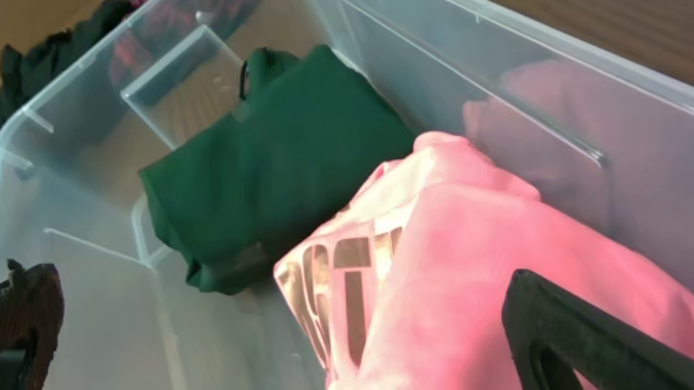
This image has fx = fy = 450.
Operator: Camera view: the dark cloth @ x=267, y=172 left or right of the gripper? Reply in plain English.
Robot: With the gripper as reference, the dark cloth @ x=267, y=172 sits to the left.
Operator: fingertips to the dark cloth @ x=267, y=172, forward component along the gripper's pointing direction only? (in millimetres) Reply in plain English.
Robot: Depth-wise, along the approach, the dark cloth @ x=267, y=172 lies in front of the fingers by 175mm.
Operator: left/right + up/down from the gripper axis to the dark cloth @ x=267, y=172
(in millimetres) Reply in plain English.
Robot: The in-plane displacement from the gripper axis to the dark cloth @ x=267, y=172 amounts to 11mm to the left and 63mm down.
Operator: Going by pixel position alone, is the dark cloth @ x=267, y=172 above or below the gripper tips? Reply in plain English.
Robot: In the 2D image, the dark cloth @ x=267, y=172 is above the gripper tips.
